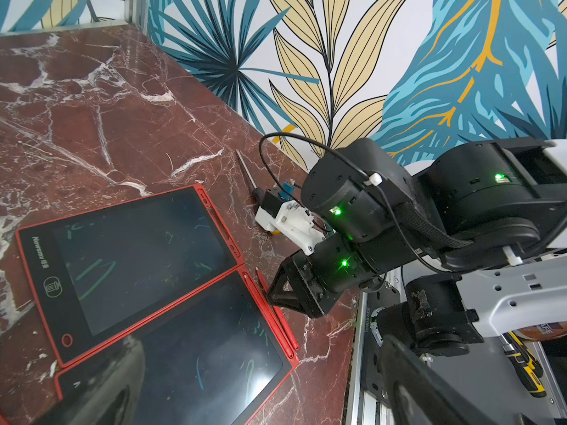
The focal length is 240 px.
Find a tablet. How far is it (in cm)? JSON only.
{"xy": [116, 261], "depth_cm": 27.9}
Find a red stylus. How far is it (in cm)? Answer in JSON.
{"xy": [260, 276], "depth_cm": 36.2}
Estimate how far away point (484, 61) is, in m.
0.398
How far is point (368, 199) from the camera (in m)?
0.186
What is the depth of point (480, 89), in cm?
41.9
